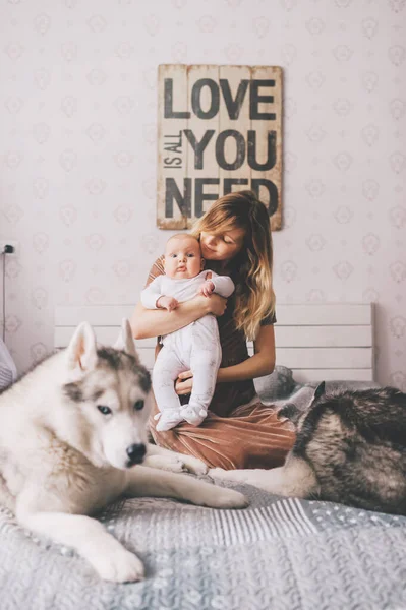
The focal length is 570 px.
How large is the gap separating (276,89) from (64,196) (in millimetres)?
1563

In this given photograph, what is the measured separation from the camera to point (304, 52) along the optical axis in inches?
148

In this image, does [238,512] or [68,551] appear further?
[238,512]

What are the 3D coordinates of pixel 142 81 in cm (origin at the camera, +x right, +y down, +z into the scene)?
(-40, -148, 375)

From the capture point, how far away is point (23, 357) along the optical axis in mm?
3756

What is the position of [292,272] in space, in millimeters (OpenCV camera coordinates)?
(594, -213, 3756)

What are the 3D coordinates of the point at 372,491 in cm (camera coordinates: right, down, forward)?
(34, 38, 114)

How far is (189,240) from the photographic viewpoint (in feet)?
5.90

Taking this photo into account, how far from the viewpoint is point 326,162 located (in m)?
3.76

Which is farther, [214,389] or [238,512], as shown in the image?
[214,389]

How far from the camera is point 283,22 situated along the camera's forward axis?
3.75 m

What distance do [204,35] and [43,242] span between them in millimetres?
1738

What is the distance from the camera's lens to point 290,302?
3736 millimetres

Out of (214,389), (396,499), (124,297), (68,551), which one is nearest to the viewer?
(68,551)

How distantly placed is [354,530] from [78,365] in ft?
1.91

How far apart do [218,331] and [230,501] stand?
65cm

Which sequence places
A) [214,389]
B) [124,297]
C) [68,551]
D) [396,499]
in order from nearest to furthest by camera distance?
[68,551], [396,499], [214,389], [124,297]

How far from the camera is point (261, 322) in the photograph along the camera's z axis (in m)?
1.87

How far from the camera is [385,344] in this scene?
149 inches

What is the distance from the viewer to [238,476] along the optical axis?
1.42 m

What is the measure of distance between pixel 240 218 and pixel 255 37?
7.86 ft

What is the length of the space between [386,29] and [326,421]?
3.40m
